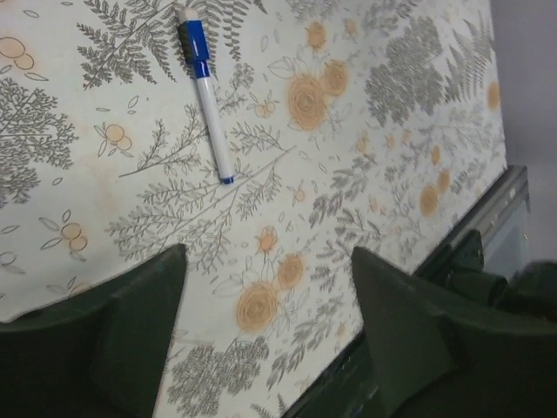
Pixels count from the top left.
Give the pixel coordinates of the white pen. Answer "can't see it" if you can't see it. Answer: [211, 123]
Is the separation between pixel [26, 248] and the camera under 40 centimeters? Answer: yes
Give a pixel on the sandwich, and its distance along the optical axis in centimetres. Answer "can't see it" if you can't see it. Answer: can't see it
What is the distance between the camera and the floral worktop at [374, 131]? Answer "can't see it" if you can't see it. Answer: approximately 33.8 centimeters
